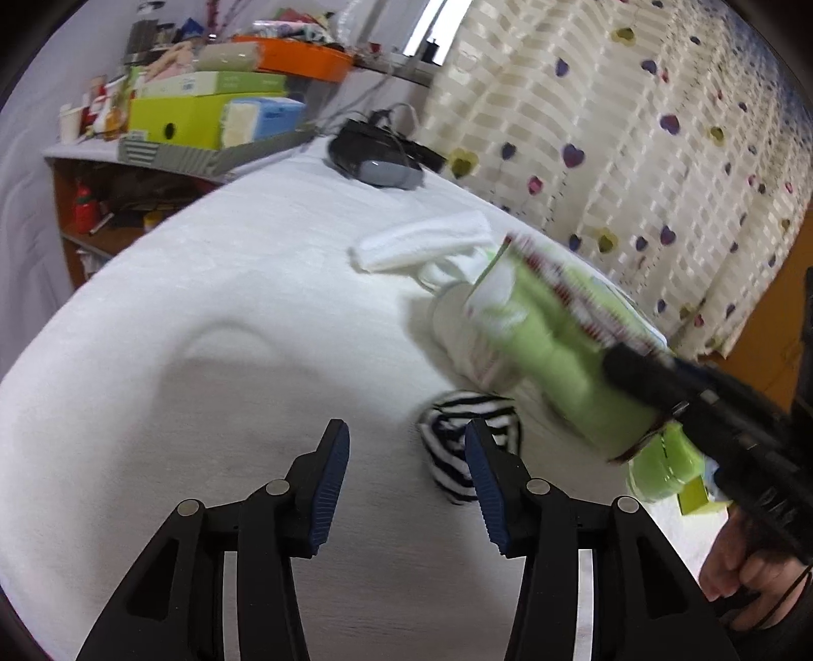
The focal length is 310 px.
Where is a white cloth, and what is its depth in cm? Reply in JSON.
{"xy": [407, 244], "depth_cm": 21.5}
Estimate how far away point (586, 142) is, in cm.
55.5
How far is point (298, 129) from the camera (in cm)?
42.3
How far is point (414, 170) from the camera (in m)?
0.397
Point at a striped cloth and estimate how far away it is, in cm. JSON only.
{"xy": [441, 425], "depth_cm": 15.0}
